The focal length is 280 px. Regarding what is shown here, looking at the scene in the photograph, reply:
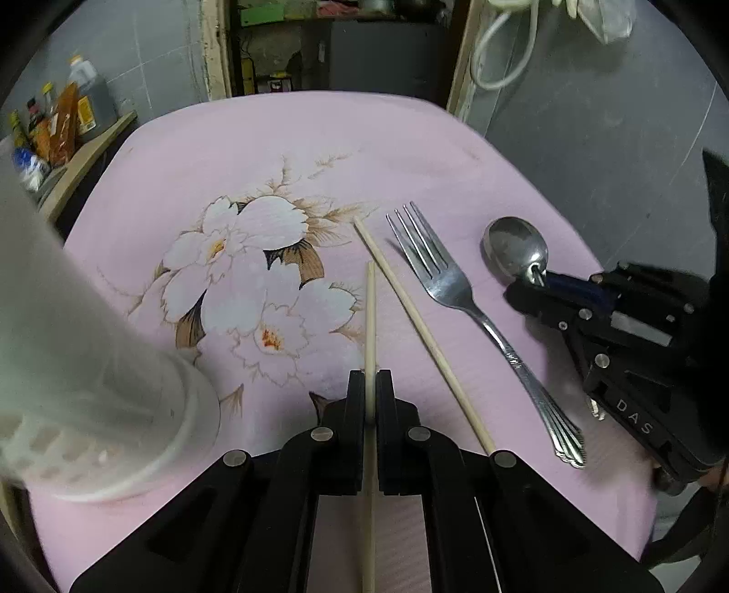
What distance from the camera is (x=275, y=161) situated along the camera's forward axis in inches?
7.83

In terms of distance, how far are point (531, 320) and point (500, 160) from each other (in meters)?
0.191

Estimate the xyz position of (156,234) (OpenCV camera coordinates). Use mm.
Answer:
(-153, -53, 156)

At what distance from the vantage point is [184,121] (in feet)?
0.792

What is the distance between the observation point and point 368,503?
9.6 centimetres

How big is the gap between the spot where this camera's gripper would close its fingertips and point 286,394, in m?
0.038

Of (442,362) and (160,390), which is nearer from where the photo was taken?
(160,390)

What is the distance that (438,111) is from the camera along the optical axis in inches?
12.25

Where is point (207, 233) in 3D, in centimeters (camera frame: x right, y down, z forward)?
(-10.3, -4.8, 15.7)

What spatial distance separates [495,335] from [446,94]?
0.951 meters

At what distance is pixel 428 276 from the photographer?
154 mm

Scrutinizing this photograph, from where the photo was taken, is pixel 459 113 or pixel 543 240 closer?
pixel 543 240

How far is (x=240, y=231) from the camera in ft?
0.520

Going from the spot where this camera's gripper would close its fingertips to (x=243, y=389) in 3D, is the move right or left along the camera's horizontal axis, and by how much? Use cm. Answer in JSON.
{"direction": "left", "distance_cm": 5.5}

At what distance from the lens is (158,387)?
0.073 meters

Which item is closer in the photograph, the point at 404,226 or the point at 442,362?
the point at 442,362

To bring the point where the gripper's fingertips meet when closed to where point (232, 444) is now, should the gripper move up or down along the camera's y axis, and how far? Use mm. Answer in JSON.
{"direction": "down", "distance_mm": 24}

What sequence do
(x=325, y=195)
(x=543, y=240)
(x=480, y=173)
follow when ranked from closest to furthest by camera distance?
(x=543, y=240), (x=325, y=195), (x=480, y=173)

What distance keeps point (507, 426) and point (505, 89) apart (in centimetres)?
96.9

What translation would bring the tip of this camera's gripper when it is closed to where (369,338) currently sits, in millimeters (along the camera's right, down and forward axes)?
(2, -20, 5)

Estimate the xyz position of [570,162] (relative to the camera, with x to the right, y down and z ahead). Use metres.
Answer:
(0.534, -0.380, 0.510)

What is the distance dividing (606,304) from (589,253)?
113 millimetres

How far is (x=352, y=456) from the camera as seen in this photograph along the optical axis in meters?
0.074

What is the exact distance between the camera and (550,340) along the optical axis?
13.7cm

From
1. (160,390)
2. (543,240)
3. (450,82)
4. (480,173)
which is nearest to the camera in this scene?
(160,390)

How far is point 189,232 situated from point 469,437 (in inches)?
8.08
